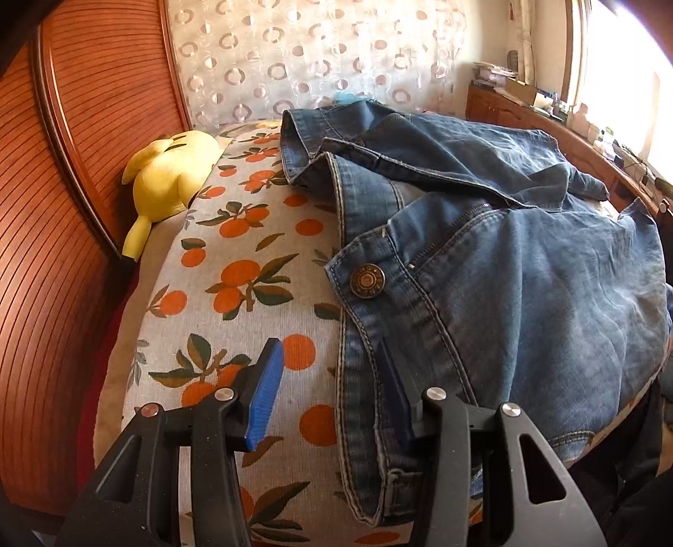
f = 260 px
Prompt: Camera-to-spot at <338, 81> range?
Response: around 145.3 cm

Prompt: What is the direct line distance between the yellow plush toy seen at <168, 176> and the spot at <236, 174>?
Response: around 35.9 cm

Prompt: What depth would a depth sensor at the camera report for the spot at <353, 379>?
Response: around 11.6 cm

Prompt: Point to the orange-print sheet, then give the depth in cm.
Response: <236, 273>, 16.0 cm

